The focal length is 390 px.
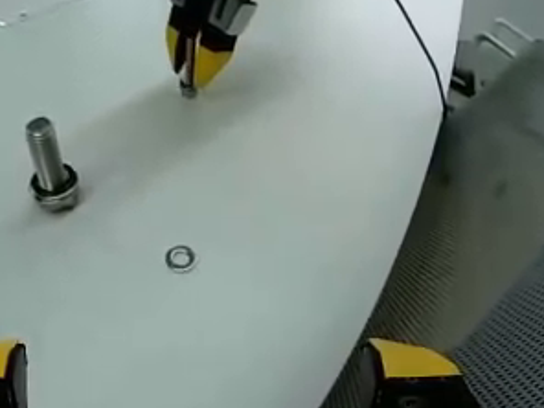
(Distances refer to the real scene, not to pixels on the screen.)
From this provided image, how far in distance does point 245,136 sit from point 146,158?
0.292 ft

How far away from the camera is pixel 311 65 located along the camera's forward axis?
45.4cm

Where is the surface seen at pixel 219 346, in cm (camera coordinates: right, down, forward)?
(-2.7, 8.0, 20.7)

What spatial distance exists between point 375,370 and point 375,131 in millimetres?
316

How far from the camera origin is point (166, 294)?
0.221 meters

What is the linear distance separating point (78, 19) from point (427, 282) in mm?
532

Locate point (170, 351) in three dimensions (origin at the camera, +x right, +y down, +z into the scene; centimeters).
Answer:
(-5.3, 8.2, 19.8)

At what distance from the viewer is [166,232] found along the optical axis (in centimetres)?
25.0

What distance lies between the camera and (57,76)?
35.0 centimetres

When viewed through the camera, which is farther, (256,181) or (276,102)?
(276,102)

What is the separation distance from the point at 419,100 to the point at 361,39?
0.541 feet

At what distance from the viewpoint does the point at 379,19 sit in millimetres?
657

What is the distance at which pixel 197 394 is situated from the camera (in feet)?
0.609

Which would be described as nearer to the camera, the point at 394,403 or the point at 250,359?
the point at 394,403

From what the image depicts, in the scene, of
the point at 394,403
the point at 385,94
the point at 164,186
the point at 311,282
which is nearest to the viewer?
the point at 394,403

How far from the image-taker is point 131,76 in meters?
0.370

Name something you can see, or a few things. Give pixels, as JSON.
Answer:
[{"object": "mesh chair", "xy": [528, 283]}]

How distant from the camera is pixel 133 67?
15.08 inches
